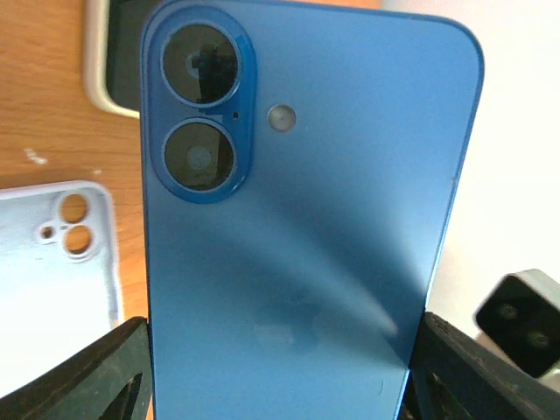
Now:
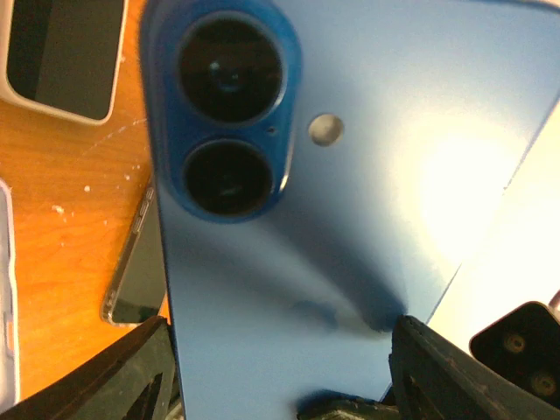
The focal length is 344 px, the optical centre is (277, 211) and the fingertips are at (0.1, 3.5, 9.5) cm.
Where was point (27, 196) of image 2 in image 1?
[124, 200]
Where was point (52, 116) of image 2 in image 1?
[137, 120]
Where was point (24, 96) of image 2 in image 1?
[118, 103]
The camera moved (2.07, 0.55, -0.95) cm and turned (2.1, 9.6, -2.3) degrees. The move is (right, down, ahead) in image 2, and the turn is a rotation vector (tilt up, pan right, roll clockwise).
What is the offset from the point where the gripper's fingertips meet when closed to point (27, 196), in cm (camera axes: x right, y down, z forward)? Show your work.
In image 1: (124, 200)
Lens distortion: small, but there's too little parallax to triangulate reliably
Depth by eye ≈ 20.5 cm
Right of the camera ≈ -15.1 cm
Down from the camera ≈ -0.9 cm
Offset = (right, down, depth) - fingertips = (-15.1, -0.9, 20.5) - (0.1, 3.5, 9.5) = (-15.2, -4.4, 11.0) cm
If I closed now, would that point be between the fingertips? no
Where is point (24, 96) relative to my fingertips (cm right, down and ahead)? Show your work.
In image 1: (118, 103)
Lens distortion: small, but there's too little parallax to triangulate reliably
Depth by eye ≈ 18.2 cm
Right of the camera ≈ -13.6 cm
Down from the camera ≈ -6.1 cm
Offset = (right, down, depth) - fingertips = (-13.6, -6.1, 18.2) - (0.1, 3.5, 9.5) = (-13.7, -9.6, 8.7) cm
If I closed now, would that point be between the fingertips? no
